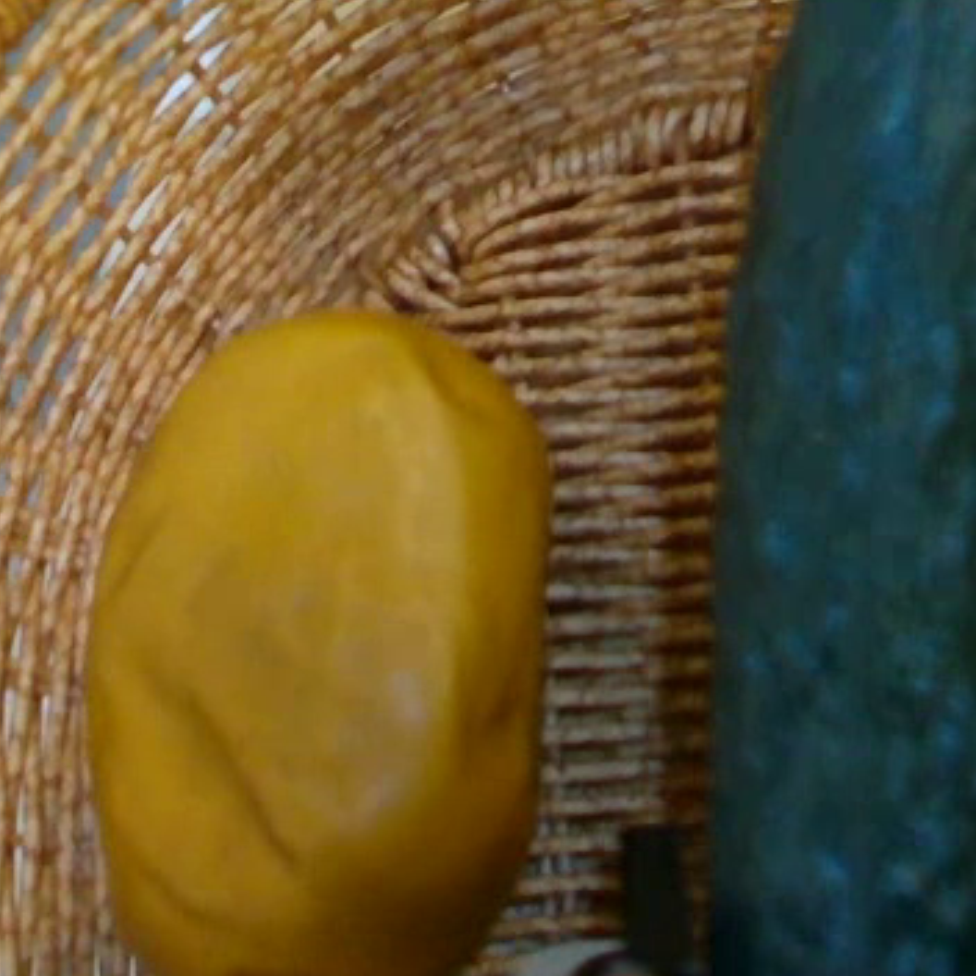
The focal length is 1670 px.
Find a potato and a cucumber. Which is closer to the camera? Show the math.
Potato: at (314, 664), depth ≈ 18.4 cm
Cucumber: at (880, 514), depth ≈ 16.4 cm
Comparison: 16.4 < 18.4
Closer: cucumber
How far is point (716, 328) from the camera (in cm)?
24.2
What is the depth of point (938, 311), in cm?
16.6
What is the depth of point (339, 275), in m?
0.256
